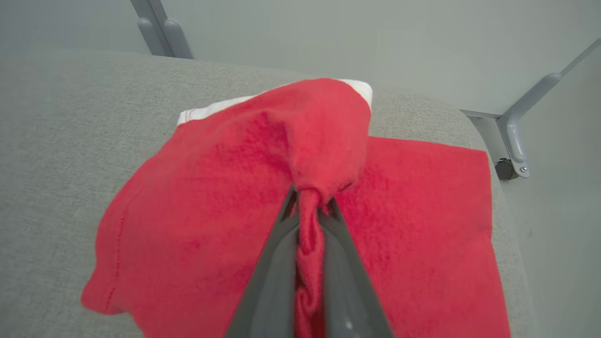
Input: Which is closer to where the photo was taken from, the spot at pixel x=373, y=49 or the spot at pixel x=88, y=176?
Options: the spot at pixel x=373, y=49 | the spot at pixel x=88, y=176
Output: the spot at pixel x=88, y=176
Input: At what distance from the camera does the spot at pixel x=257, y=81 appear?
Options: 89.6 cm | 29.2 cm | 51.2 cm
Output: 29.2 cm
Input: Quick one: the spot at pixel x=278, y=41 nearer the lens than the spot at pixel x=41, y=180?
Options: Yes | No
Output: No
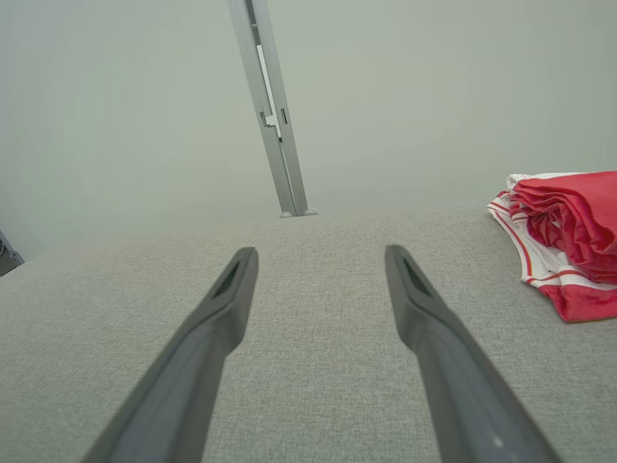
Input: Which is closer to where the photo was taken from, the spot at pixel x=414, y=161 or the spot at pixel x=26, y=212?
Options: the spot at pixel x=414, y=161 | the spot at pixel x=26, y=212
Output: the spot at pixel x=414, y=161
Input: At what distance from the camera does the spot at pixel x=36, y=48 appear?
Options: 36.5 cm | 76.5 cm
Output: 76.5 cm
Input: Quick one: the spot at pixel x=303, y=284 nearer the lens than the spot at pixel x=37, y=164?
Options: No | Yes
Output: Yes
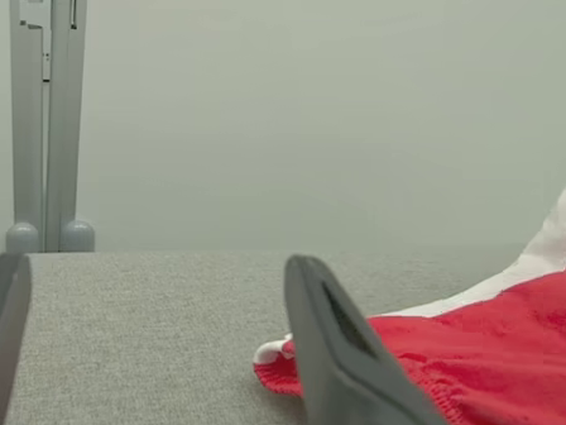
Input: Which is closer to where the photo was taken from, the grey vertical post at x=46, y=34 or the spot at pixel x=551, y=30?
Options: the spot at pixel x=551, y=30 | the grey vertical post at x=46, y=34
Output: the grey vertical post at x=46, y=34
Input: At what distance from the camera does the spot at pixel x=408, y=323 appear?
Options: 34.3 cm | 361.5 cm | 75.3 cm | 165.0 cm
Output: 34.3 cm
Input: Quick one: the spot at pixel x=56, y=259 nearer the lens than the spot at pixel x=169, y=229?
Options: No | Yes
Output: Yes
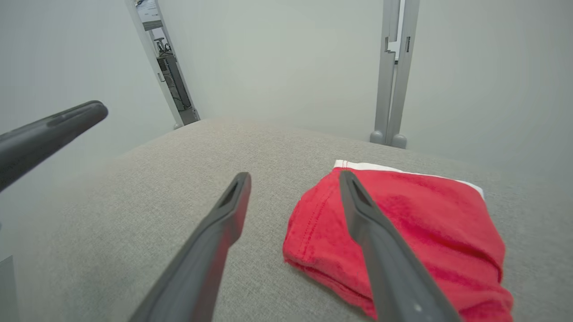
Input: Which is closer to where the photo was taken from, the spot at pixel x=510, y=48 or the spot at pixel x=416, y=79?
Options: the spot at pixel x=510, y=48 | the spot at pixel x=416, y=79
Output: the spot at pixel x=510, y=48
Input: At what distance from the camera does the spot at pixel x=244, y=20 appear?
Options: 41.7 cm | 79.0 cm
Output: 79.0 cm
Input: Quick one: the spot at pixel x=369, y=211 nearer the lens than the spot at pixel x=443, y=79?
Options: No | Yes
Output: Yes
